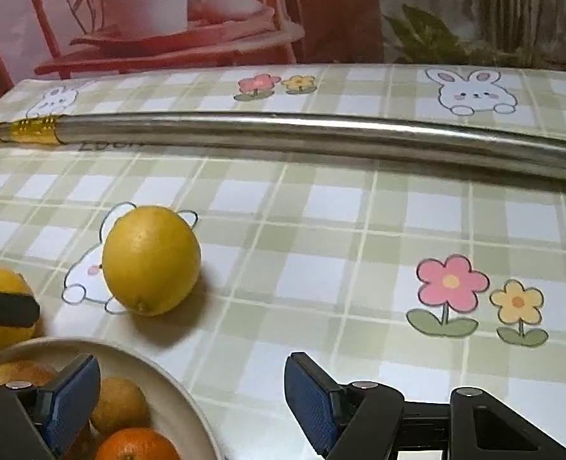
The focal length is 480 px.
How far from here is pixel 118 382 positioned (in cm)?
20.6

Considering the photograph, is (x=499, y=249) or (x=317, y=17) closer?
(x=499, y=249)

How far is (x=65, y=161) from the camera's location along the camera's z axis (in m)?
0.403

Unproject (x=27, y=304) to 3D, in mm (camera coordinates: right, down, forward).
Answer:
(-136, 40, 229)

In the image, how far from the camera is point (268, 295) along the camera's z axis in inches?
10.43

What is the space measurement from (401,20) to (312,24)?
0.412 feet

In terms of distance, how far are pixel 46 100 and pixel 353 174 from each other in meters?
0.410

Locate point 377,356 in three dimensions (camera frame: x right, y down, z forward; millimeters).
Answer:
(48, 61, 229)

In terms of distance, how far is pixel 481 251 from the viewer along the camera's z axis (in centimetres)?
26.3

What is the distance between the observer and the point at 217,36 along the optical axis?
0.658 meters

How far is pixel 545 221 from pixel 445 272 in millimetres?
81

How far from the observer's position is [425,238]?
10.91 inches

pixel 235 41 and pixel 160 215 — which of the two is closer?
pixel 160 215

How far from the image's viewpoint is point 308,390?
116mm

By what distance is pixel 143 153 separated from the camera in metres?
0.386

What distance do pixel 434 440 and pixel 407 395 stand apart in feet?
0.418

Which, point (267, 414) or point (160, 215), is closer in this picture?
point (267, 414)

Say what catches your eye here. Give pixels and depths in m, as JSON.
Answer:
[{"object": "metal pole", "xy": [342, 136], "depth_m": 0.326}, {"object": "bowl", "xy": [195, 418], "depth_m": 0.189}, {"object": "small brownish fruit", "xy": [119, 405], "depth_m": 0.197}]
